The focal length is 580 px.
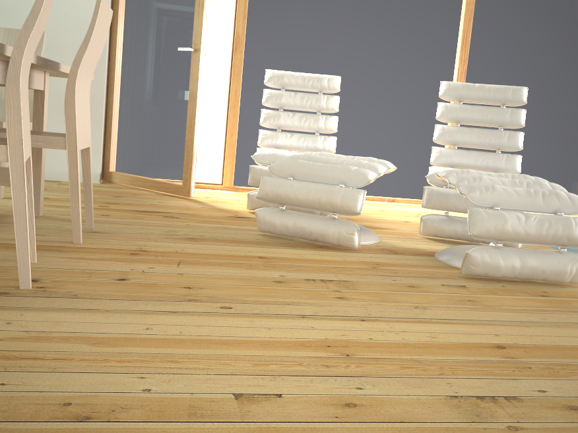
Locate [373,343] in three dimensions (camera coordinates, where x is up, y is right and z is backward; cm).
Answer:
(-35, 23, -162)

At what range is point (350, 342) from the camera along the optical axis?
1615 millimetres

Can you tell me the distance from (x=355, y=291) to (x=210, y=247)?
78 cm

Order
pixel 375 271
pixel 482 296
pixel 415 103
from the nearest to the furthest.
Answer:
1. pixel 482 296
2. pixel 375 271
3. pixel 415 103

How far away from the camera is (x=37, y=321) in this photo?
5.12ft

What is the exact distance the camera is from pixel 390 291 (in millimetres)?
2163

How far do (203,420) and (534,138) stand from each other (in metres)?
4.71

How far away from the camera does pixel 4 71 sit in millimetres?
2333

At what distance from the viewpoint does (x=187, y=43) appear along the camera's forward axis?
393 centimetres

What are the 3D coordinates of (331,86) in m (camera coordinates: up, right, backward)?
(0.97, 0.31, -4.28)

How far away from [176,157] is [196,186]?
24.7 inches

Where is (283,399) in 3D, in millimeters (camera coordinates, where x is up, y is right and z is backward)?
(-386, -12, -1251)

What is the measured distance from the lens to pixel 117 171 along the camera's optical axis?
175 inches

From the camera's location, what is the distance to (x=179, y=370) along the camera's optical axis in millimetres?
1349

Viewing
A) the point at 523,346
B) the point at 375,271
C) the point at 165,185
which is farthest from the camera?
the point at 165,185

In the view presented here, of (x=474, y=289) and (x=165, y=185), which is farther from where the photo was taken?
(x=165, y=185)

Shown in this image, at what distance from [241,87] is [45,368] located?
3.58 metres

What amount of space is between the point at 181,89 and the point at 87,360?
2.92 meters

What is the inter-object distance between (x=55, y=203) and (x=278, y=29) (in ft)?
7.35

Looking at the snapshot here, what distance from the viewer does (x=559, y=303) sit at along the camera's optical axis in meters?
2.21

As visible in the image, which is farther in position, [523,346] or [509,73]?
[509,73]

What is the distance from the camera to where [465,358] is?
1.58 m
